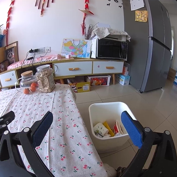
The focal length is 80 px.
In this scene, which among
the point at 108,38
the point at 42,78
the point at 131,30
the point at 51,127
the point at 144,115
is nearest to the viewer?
the point at 51,127

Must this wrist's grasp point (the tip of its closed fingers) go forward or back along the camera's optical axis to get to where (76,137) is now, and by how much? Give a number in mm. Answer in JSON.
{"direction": "forward", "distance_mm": 100}

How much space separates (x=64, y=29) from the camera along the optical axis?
96.4 centimetres

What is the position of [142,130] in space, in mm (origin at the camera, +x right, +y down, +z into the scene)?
(54, 41, 64)

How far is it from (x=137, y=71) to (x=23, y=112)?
1.355 meters

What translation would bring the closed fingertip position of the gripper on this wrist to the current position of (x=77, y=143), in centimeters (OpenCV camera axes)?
(-3.1, 12.7, 8.1)

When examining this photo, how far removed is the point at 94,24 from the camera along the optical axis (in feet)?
3.310

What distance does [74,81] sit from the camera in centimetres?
112.8

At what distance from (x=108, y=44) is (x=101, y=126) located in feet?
2.981

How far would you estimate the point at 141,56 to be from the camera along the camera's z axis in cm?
94.2

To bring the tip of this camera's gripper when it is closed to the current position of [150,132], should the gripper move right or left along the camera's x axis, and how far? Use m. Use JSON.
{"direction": "right", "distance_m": 0.061}

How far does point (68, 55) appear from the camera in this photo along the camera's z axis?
100.4 cm

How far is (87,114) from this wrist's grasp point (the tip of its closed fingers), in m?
0.645

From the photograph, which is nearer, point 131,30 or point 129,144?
point 129,144

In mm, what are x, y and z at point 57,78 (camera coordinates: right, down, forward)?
(-383, -131, 1002)

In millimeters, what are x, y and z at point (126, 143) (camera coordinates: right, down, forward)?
(274, 392, 462)

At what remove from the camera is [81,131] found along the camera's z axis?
0.830 ft

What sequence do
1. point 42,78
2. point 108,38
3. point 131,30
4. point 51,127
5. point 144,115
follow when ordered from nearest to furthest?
point 51,127, point 42,78, point 144,115, point 108,38, point 131,30

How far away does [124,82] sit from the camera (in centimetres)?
127.5

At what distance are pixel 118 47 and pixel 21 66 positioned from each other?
1272 mm

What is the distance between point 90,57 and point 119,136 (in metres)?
1.051

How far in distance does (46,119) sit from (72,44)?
119.9 cm

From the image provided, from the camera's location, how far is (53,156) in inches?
6.23

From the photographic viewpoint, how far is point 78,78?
119.6cm

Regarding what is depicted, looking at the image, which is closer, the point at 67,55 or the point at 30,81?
the point at 30,81

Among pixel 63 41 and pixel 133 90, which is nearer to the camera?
pixel 63 41

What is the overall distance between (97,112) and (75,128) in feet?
0.777
